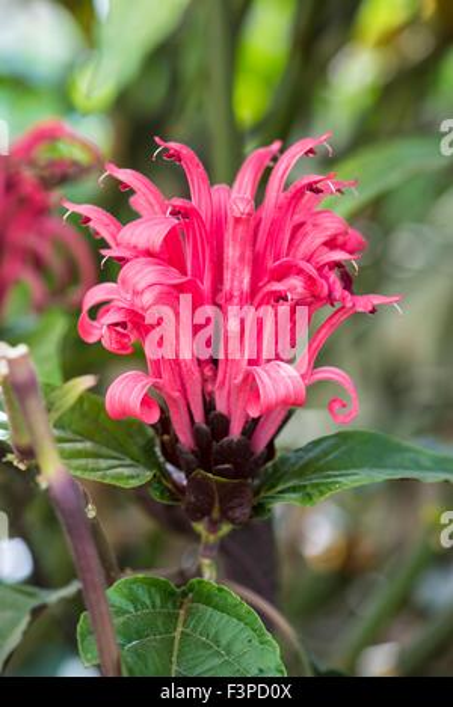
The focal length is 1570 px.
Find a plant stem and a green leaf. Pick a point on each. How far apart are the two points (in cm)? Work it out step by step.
Plant stem: at (86, 569), depth: about 26.1 cm
Green leaf: at (184, 632), depth: about 30.9 cm
Gap across the image: about 2.4 cm
Depth gap = 30.9 - 26.1 = 4.8 cm
Total distance = sqrt(gap across the image^2 + depth gap^2) = sqrt(2.4^2 + 4.8^2) = 5.4 cm
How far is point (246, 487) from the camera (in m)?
0.329
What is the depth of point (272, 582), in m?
0.391
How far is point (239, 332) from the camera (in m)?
0.318
